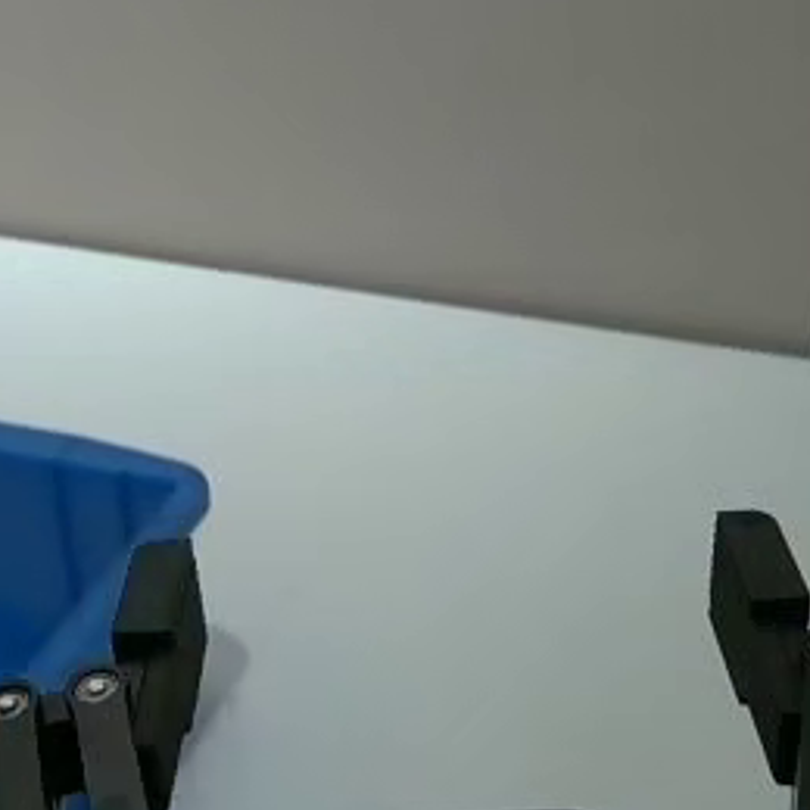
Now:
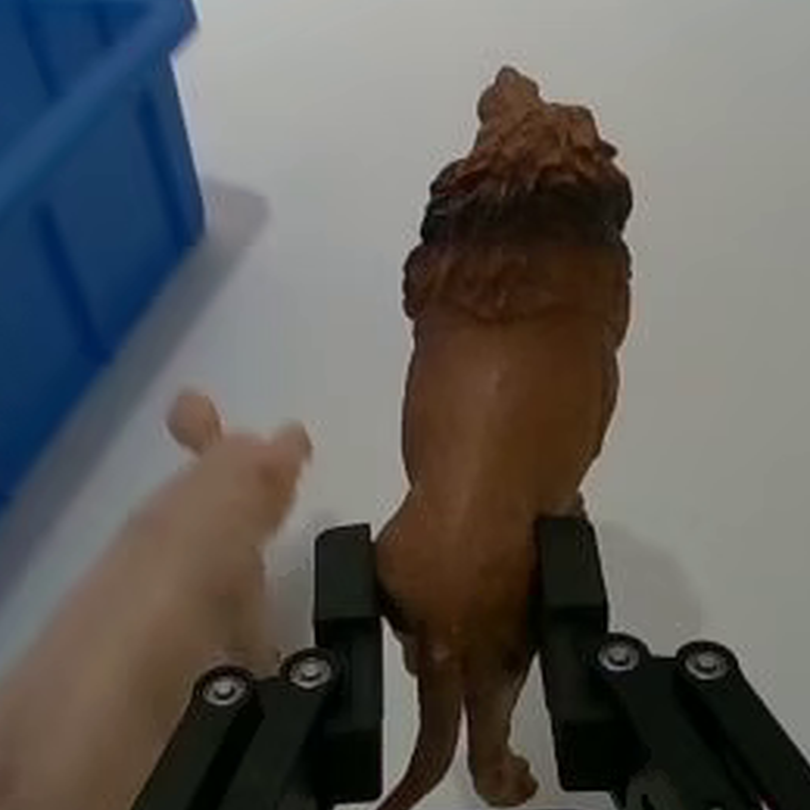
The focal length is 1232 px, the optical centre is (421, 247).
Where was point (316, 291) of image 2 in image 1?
[293, 740]
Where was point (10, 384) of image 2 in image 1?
out of view
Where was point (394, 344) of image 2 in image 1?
[364, 798]
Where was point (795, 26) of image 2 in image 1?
[703, 492]
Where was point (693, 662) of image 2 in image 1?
on the gripper
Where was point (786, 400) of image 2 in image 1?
out of view
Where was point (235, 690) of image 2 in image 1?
out of view
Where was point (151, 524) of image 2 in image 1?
out of view
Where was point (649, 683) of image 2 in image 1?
on the gripper
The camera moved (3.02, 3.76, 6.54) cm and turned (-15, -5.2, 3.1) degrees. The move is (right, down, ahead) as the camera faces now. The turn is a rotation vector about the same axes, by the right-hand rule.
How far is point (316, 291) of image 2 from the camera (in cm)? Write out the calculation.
Match in image 1: (293, 740)
Lens distortion: small
Corrected for the turn = (293, 740) rotated by (15, 5.2, -3.1) degrees = (427, 396)
Disparity in x = 427 - 316 = 111 px
Pixels from centre = 427 - 421 = 6 px
Depth = (focal length * move right - pixels from centre * move ahead) / disparity = (1232 * 3.02 - 6 * 6.54) / 111 = (3720.64 - 39.24) / 111 = 3681.4 / 111 = 33.2 cm
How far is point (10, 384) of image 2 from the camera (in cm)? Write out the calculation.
Match in image 1: out of view, so can't triangulate
Depth by eye ≈ 27.7 cm
